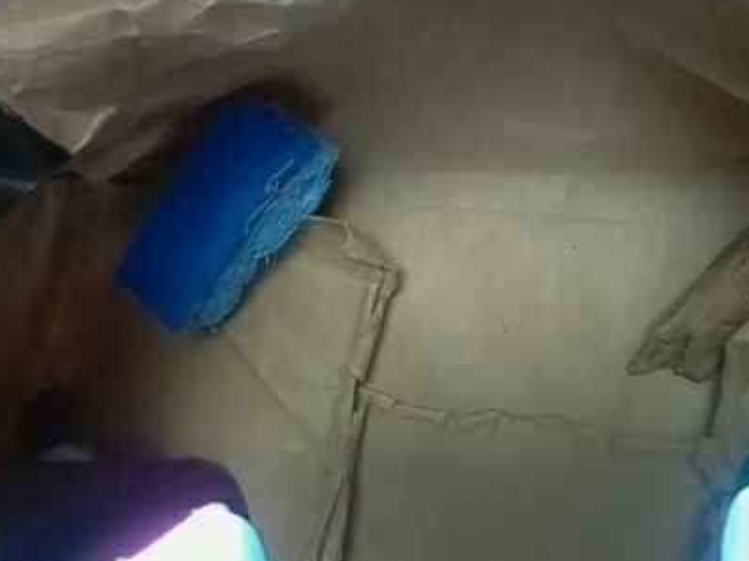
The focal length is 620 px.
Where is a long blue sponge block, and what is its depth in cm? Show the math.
Pixel: (228, 213)
Opposite edges: (159, 319), (294, 119)
Apparent size = sqrt((294 - 159)^2 + (319 - 119)^2) = 241 px
True size ≈ 7.2 cm
Distance from the camera = focal length * true size / apparent size = 620 * 7.2 / 241 = 18.5 cm
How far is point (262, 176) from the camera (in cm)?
17.1
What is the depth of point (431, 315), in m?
0.20
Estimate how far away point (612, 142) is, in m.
0.19
